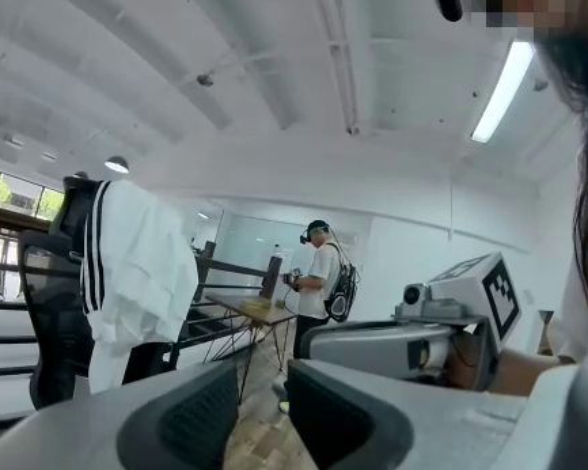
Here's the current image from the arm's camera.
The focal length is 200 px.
How far does the spot at pixel (355, 131) lie from the point of view of this shot? Reply in plain English. The distance between the lens and the spot at pixel (355, 131) is 3.01 m.
How far does the spot at pixel (281, 190) lie from the point of view of this shot? Reply in plain English. In camera coordinates, the spot at pixel (281, 190) has a depth of 3.30 m.
Which one is more distant from the lens: the spot at pixel (284, 184) or the spot at pixel (375, 310)? Reply in plain English. For the spot at pixel (284, 184) versus the spot at pixel (375, 310), the deeper object is the spot at pixel (284, 184).
